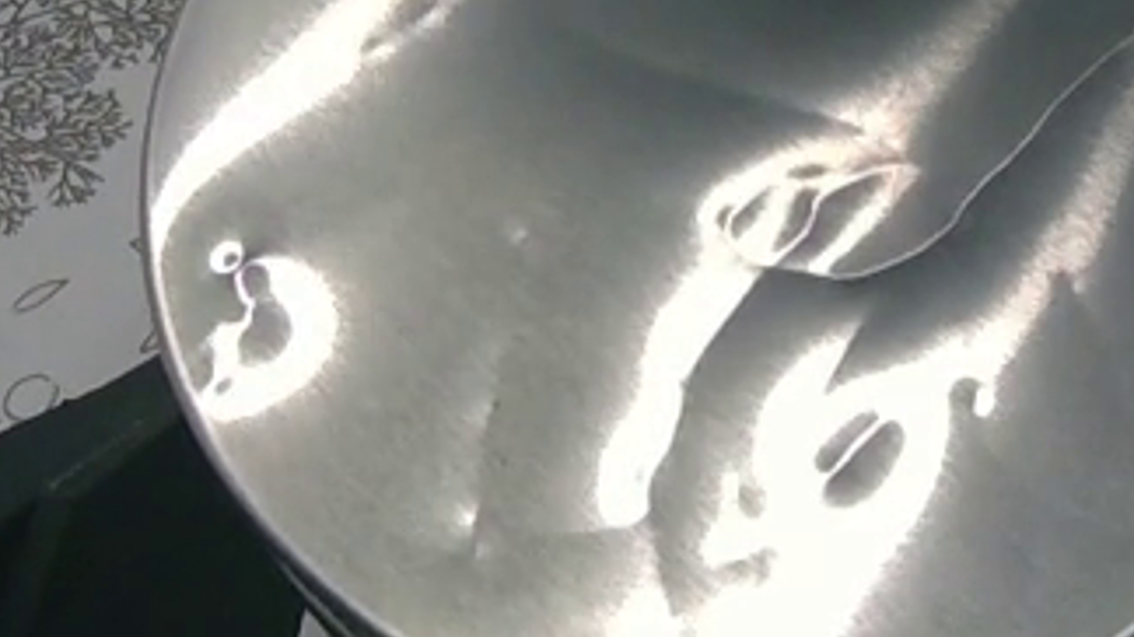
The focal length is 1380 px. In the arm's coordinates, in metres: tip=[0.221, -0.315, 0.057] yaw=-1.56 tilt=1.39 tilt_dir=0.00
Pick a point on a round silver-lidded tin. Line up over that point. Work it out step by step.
Round silver-lidded tin: pixel (747, 236)
Going straight down, the gripper lands at: (726, 318)
Gap right in the picture: about -0.002 m
Gap up in the picture: about -0.019 m, ignoring height (the point only appears above the landing spot because of the viewpoint)
Picture right, in the arm's axes = (cos(yaw), sin(yaw)) = (cos(-1.56), sin(-1.56)) = (0.011, -1.000)
Picture up, in the arm's axes = (-sin(yaw), cos(yaw)) = (1.000, 0.011)
Move = gap right * picture right + gap up * picture up = -0.002 * (0.011, -1.000) + (-0.019) * (1.000, 0.011) = (-0.019, 0.002) m
New position = tip + move = (0.221, -0.315) + (-0.019, 0.002) = (0.202, -0.313) m
Distance to move = sqrt((-0.019)^2 + 0.002^2) = 0.019 m
Already lined up (within 0.02 m)? 0.019 < 0.02, so yes
